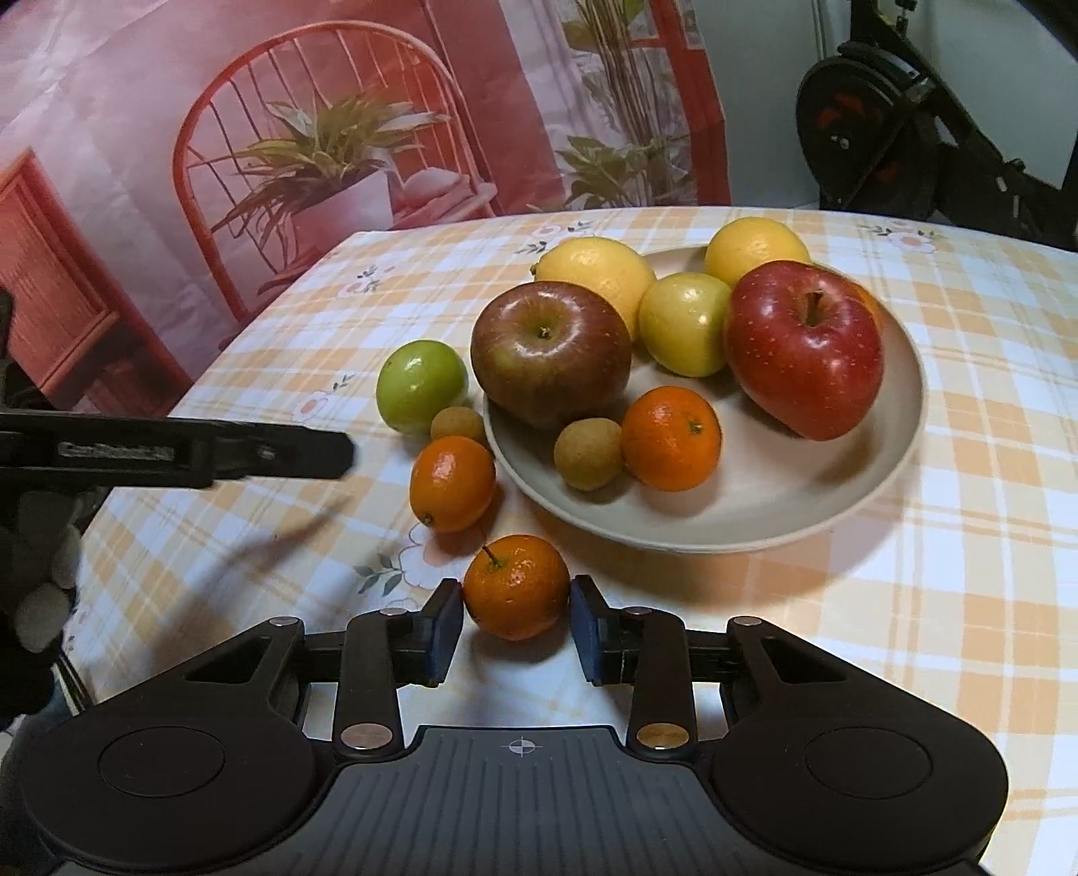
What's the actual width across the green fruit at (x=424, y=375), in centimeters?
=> 4.8cm
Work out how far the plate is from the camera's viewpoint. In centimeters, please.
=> 17.0cm
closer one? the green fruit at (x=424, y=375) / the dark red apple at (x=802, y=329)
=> The dark red apple
